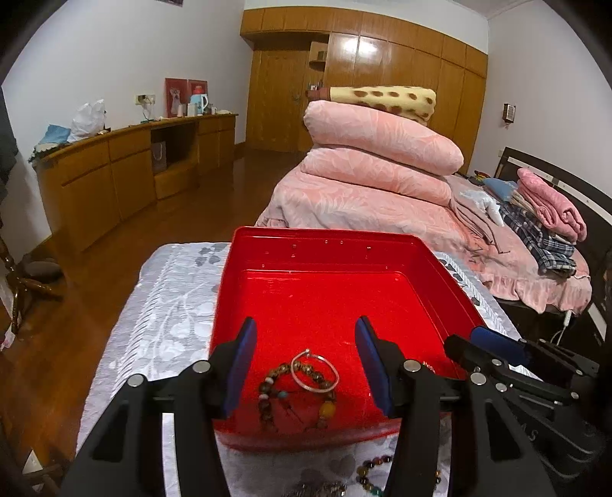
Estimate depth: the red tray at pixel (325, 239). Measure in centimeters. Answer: Looks like 29.6 centimeters.
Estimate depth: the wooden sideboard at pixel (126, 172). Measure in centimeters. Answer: Looks like 109.4 centimeters.
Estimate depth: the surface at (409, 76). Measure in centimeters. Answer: Looks like 215.4 centimeters.
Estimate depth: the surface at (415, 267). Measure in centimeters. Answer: Looks like 31.2 centimeters.
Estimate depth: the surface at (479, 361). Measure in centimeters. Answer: Looks like 10.4 centimeters.
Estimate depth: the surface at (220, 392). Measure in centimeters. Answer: Looks like 6.3 centimeters.
